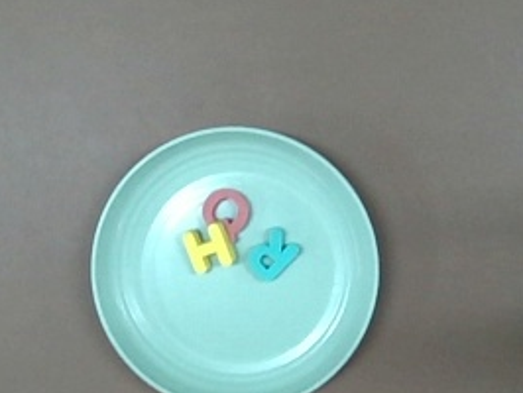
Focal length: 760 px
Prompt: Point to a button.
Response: I don't see the button anywhere in the frame.

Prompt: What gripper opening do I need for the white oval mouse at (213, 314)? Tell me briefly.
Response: No white oval mouse in view, so I can't say.

